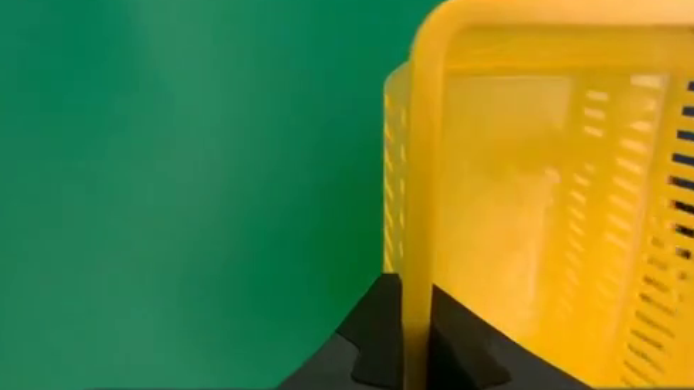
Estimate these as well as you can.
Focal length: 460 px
The spot at 490,314 lies at roughly 0.193 m from the camera.
The segment joining the spot at 281,92 and the spot at 579,176 has a length of 0.141 m.
Of the two, the spot at 281,92 and the spot at 579,176, the farther is the spot at 281,92.
The range from the camera to the spot at 48,230 is 0.204 m.
The spot at 283,175 sits 0.225 m from the camera.
The spot at 293,290 has a depth from the camera of 0.220 m.
